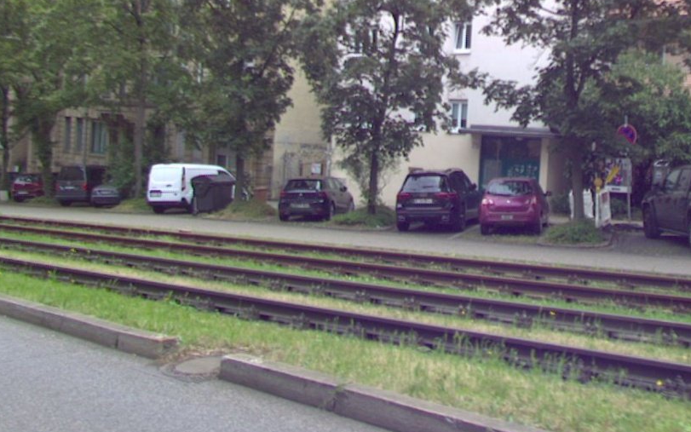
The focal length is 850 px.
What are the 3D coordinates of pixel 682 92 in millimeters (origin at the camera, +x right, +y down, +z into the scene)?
(9696, -3417, 23255)

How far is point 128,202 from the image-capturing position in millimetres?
35572

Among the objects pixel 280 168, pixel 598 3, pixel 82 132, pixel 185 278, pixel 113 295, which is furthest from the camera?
pixel 82 132

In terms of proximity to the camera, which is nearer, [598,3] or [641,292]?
[641,292]

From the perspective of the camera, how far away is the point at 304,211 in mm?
27324

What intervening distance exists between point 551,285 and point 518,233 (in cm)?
1202

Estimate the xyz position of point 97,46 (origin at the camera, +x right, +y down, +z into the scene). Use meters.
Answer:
(-9.42, -6.38, 34.10)

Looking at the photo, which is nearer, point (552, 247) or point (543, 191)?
point (552, 247)

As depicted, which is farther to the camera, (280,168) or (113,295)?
(280,168)

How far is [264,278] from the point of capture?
36.0 ft

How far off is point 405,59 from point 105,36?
1546 cm

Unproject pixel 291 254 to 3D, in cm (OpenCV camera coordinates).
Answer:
(-88, 63, 1504)

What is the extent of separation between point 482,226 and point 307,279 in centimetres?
1215

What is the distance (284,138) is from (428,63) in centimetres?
1544

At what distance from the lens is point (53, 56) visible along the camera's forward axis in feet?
135

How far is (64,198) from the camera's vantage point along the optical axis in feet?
129

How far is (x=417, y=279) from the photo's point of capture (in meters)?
11.0

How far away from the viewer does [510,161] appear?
28217 mm

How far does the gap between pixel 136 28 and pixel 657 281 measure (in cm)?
2797

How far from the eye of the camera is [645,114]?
944 inches

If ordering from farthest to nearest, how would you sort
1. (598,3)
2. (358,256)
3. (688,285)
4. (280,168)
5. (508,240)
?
(280,168)
(508,240)
(598,3)
(358,256)
(688,285)

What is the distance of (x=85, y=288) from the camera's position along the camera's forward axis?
11.1 meters

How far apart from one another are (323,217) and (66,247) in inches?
506
